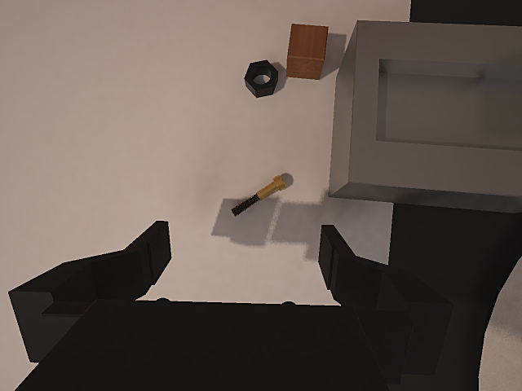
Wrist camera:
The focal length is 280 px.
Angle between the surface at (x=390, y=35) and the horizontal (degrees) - 0 degrees
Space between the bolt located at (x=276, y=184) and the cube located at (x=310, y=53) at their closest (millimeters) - 68 mm
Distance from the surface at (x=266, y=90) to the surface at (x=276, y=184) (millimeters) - 62 mm
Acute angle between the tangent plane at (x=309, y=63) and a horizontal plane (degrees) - 89 degrees
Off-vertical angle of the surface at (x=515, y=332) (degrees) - 82 degrees
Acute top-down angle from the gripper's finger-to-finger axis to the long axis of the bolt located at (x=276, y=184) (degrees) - 34 degrees
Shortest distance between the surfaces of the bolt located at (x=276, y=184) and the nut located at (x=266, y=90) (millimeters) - 55 mm
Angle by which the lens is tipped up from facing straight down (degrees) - 9 degrees
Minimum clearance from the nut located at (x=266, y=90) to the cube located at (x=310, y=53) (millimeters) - 6 mm
